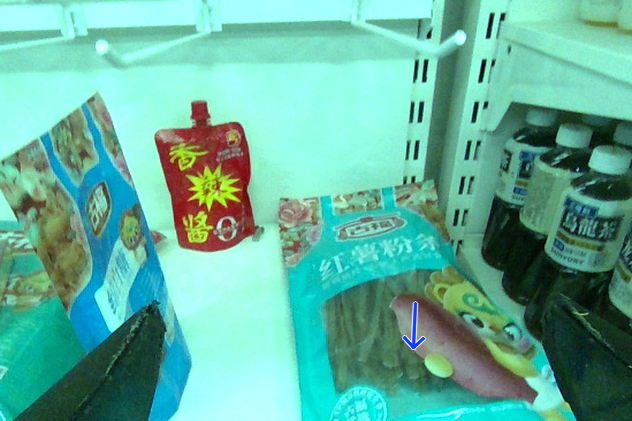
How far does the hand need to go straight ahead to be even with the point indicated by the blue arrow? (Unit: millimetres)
Counting only the direction the gripper points, the point indicated by the blue arrow is ahead of the jaw tips by 177 millimeters.

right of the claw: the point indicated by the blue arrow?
yes

